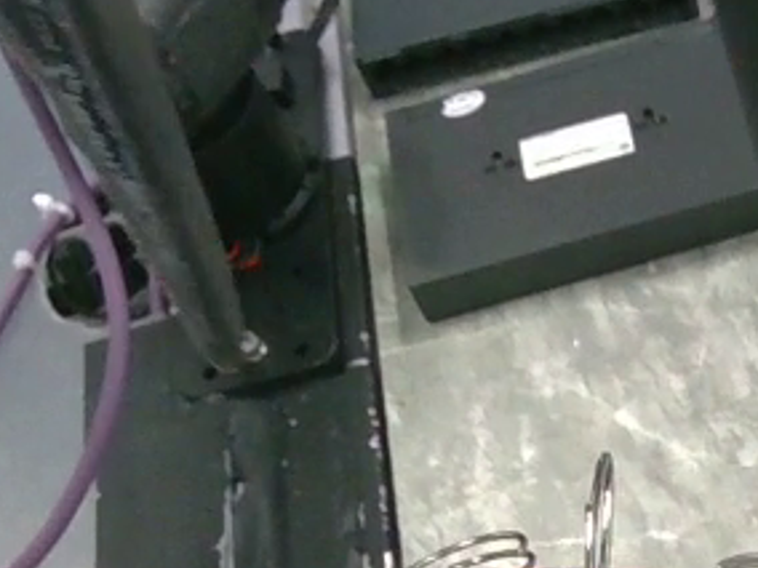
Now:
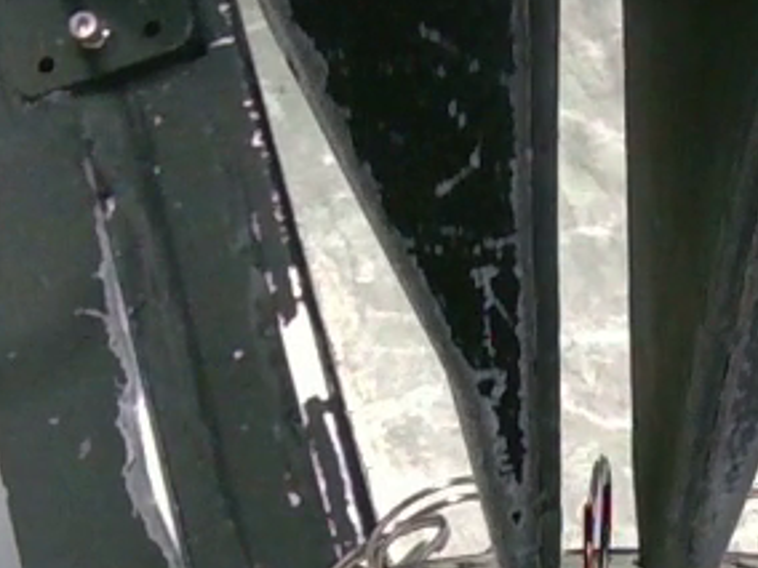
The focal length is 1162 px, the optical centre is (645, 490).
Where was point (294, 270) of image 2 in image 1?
[389, 554]
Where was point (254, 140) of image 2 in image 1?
[372, 442]
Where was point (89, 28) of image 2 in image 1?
[250, 344]
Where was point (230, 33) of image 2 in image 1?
[366, 356]
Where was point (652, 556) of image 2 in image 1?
moved
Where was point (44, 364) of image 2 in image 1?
out of view
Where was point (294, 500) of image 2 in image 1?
out of view
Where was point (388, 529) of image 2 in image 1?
out of view
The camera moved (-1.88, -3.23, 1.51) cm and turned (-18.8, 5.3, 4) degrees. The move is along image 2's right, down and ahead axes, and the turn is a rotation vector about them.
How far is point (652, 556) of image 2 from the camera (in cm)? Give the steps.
Match in image 1: it moved, so can't triangulate
Depth ~ 13.0 cm
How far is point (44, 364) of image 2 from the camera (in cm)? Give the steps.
Match in image 1: out of view, so can't triangulate
Depth ~ 39.6 cm
